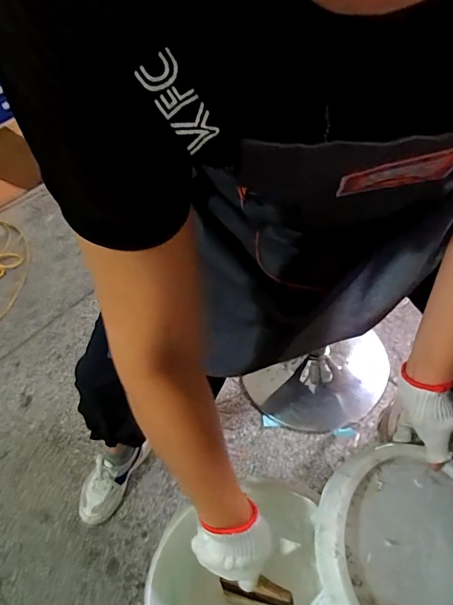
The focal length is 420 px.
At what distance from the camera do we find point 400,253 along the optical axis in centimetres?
44.9

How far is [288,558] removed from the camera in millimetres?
591

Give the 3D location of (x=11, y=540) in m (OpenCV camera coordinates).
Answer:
(-0.497, 0.551, 0.893)

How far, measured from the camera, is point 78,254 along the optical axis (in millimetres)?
1446

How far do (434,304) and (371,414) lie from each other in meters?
0.648

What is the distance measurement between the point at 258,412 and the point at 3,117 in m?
1.171

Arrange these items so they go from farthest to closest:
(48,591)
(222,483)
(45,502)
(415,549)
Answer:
(45,502) > (48,591) > (415,549) > (222,483)

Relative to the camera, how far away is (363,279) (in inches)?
17.93

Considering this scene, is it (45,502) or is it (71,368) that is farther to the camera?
(71,368)

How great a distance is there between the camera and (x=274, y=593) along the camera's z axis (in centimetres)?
50.9

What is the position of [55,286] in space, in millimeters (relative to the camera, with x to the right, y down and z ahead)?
(-536, -36, 1355)

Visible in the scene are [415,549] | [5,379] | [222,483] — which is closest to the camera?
[222,483]

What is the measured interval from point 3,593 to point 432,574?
34.87 inches

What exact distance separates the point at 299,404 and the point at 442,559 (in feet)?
1.975

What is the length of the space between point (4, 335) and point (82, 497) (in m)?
0.592

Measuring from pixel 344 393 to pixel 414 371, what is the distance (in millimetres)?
599

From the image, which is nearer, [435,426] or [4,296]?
[435,426]

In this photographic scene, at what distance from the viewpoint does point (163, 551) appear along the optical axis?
45.9 cm

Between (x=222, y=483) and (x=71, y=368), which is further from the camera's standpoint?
(x=71, y=368)

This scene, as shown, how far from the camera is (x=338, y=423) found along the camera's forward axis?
995 millimetres

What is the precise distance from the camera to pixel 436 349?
434 mm

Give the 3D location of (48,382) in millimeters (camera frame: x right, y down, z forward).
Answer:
(-487, 229, 1141)

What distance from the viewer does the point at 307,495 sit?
1.699 feet
